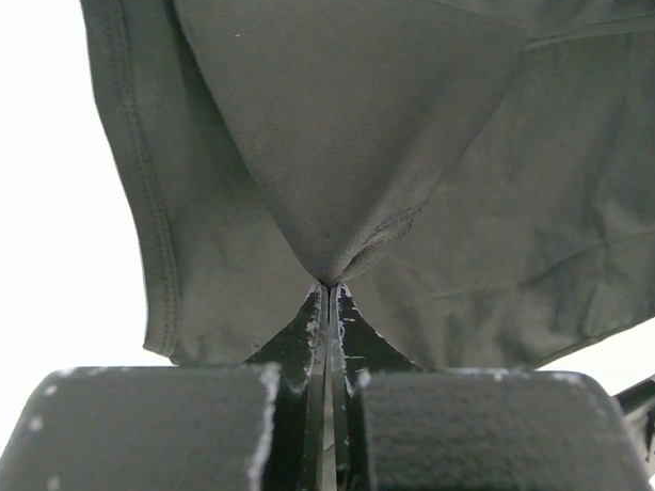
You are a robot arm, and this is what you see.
(1) Tell me if the spot at pixel column 552, row 391 is nearer to the camera than 2 centimetres.
Solution: No.
(2) Would the spot at pixel column 252, row 234 be more than 50 centimetres from the camera in this shot?
Solution: No.
(3) The spot at pixel column 552, row 391 to the spot at pixel column 70, row 72, how far in centimetres?
Solution: 19.5
(4) Depth of the spot at pixel column 480, row 469 from the viewer in centimetres?
Solution: 2.9
